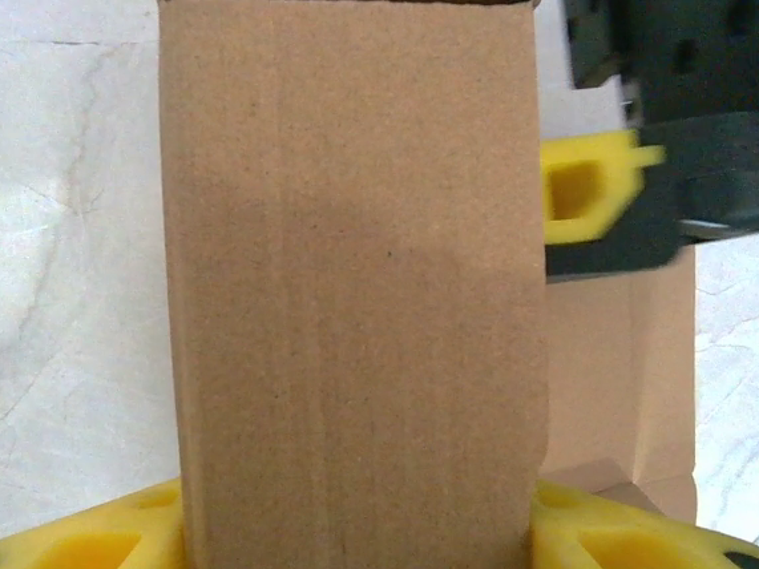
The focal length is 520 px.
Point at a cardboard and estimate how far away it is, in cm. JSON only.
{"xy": [351, 142], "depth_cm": 6.1}
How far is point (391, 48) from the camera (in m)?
0.06
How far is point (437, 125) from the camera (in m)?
0.06
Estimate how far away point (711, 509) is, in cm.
31.5
